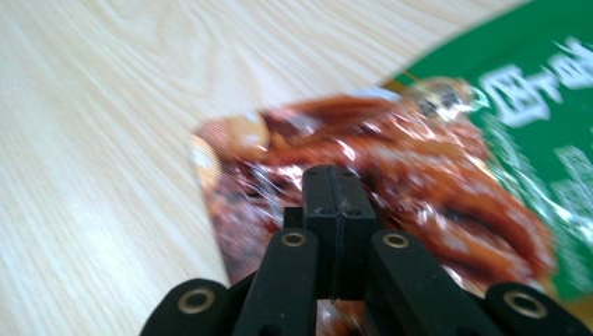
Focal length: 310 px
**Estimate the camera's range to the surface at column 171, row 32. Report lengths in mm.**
155 mm

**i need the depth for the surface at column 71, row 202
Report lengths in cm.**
11.8 cm

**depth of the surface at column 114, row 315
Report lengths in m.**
0.101 m

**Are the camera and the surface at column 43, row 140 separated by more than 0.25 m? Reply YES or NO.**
NO

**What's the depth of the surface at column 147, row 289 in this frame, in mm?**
104 mm

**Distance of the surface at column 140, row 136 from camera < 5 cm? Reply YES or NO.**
NO

